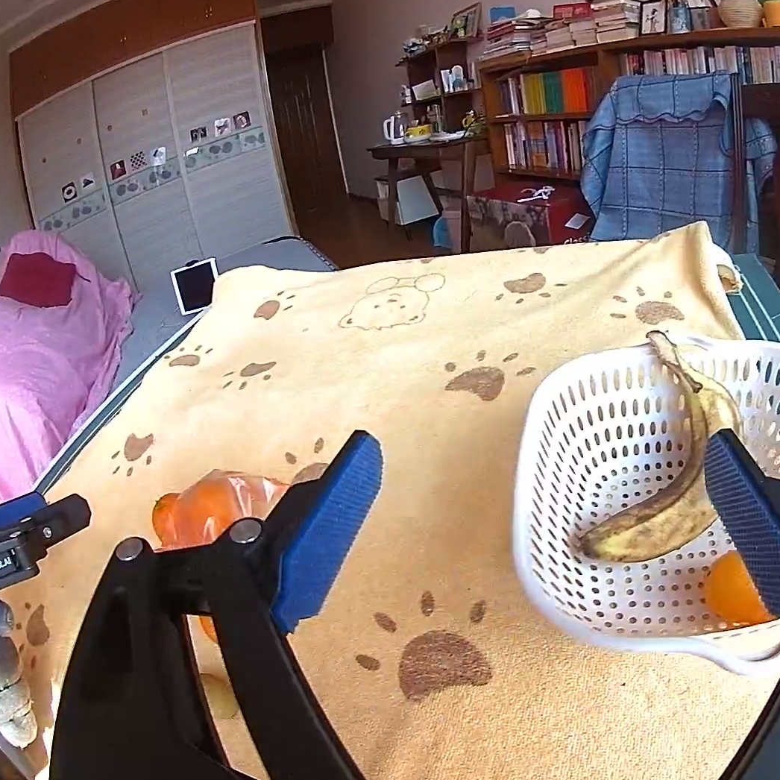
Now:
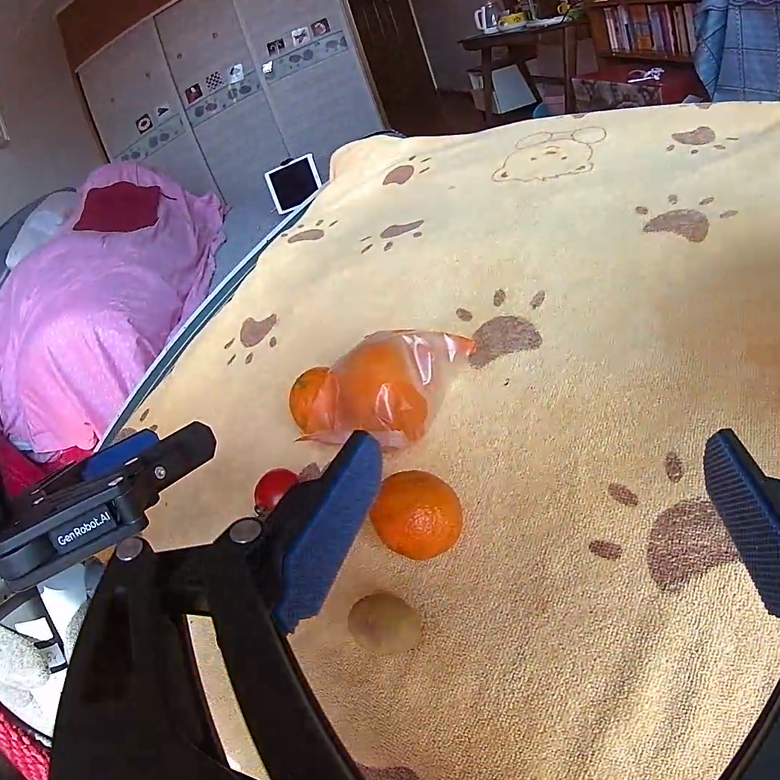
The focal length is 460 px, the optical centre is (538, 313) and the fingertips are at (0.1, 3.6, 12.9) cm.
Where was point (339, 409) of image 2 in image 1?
[183, 532]
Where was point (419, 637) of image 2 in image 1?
[234, 707]
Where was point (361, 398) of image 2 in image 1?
[195, 526]
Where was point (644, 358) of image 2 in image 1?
[419, 509]
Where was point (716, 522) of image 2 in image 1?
[456, 650]
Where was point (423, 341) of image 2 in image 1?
[245, 484]
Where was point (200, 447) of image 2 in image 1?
[79, 516]
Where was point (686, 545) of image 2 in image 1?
[429, 666]
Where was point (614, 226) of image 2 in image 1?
[422, 382]
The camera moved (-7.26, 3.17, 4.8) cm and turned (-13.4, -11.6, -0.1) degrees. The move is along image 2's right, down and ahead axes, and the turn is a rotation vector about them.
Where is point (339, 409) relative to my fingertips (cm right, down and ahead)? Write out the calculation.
Match in image 1: (183, 532)
Lens distortion: too large to triangulate
Depth by eye ≈ 20.3 cm
Right of the camera ≈ -9.6 cm
Down from the camera ≈ 4.6 cm
Offset = (right, down, depth) − fingertips = (-9.6, 4.6, 20.3) − (0.1, 3.6, 12.9) = (-9.7, 1.0, 7.4) cm
Would the fingertips close on that exact spot? no
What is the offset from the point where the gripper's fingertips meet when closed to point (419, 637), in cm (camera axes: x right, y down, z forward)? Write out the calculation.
Match in image 1: (234, 707)
Lens distortion: too large to triangulate
Depth by eye ≈ 14.2 cm
Right of the camera ≈ -4.7 cm
Down from the camera ≈ 12.6 cm
Offset = (right, down, depth) − fingertips = (-4.7, 12.6, 14.2) − (0.1, 3.6, 12.9) = (-4.8, 9.0, 1.3) cm
Would the fingertips close on that exact spot? no
